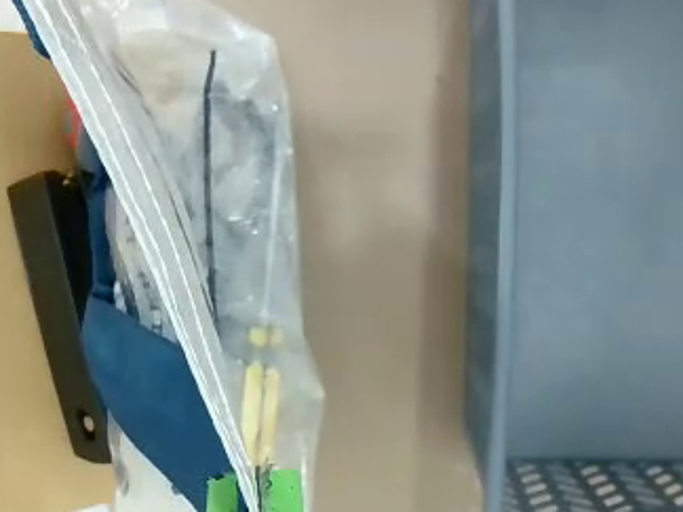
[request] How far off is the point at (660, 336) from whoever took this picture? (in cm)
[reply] Roughly 35.7 cm.
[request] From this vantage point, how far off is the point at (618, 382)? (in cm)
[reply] Roughly 35.8 cm.
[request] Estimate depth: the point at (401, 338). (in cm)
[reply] Roughly 35.9 cm.
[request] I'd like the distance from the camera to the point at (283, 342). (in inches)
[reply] Roughly 13.7 in.
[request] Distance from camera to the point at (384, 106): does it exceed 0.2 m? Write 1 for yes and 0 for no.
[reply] 1
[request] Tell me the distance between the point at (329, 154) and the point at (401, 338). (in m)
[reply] Roughly 0.092 m.
